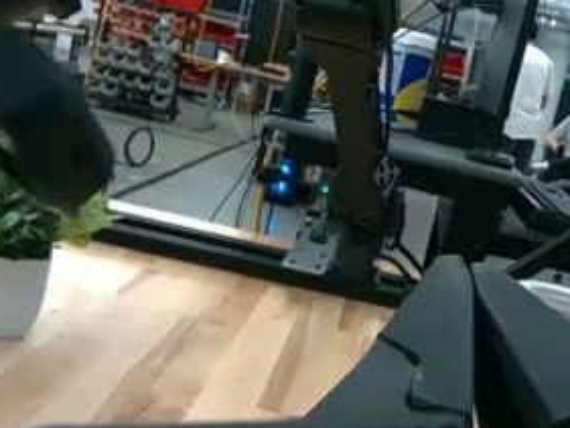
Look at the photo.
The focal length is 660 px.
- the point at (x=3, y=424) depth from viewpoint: 19 inches.
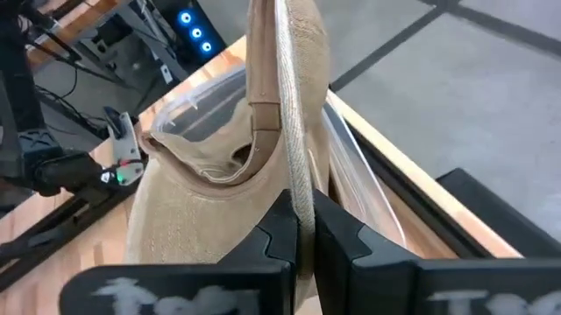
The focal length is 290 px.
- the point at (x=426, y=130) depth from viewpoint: 51 inches.
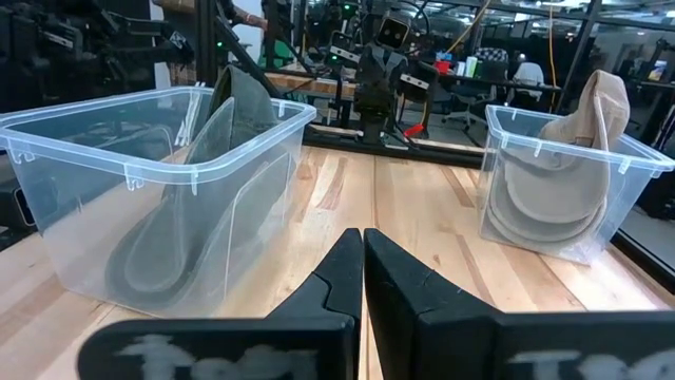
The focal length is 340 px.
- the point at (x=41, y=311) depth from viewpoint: 11 inches.
